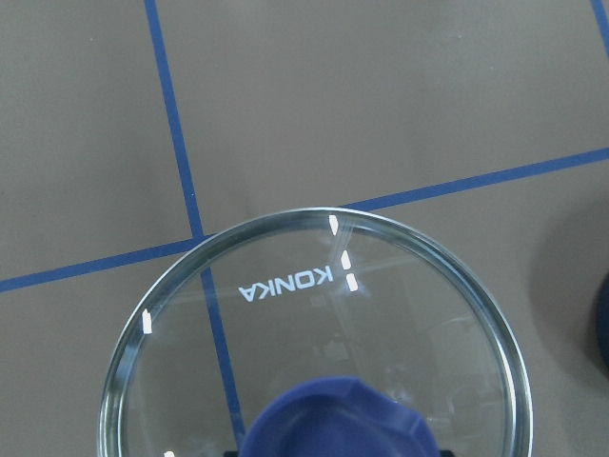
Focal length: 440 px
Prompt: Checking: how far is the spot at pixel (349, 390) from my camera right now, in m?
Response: Somewhere near 0.151 m.

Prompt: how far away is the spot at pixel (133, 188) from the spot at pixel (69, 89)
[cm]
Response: Approximately 11.0 cm.

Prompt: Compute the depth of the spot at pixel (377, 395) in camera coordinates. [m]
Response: Estimated at 0.151 m.

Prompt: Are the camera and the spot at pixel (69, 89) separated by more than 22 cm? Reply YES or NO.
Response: YES

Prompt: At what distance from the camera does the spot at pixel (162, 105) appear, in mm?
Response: Close to 400 mm.

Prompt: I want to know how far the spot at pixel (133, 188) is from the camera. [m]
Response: I'd say 0.396 m.

